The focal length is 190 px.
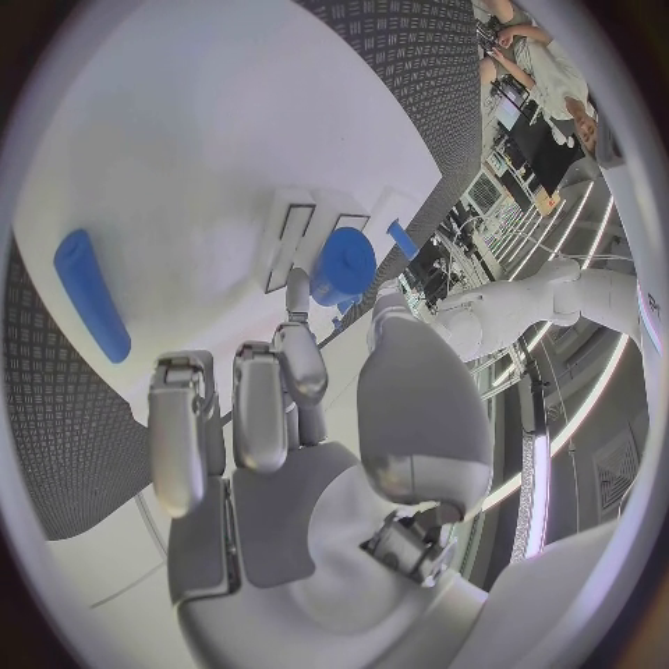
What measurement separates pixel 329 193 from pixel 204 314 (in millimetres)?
103

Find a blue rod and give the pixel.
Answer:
(92, 294)

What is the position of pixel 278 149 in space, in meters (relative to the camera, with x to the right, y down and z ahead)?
(-0.022, -0.066, 0.067)

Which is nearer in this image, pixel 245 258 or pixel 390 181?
pixel 245 258

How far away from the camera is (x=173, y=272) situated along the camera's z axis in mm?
70

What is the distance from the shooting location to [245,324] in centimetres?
15.3

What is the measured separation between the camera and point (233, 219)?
0.08m

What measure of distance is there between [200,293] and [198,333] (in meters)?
0.03

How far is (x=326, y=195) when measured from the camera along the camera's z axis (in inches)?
4.26

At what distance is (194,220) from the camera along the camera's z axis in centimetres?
6.3

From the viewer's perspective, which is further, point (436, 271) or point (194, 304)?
point (436, 271)

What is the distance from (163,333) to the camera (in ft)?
0.29

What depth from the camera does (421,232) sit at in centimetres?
39.5

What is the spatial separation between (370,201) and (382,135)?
2.10 inches

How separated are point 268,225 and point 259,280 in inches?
1.39

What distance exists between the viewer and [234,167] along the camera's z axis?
6.0cm

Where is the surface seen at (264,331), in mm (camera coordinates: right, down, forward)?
(-65, -2, 188)

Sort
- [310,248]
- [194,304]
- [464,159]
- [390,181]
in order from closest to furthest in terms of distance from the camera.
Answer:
1. [194,304]
2. [310,248]
3. [390,181]
4. [464,159]
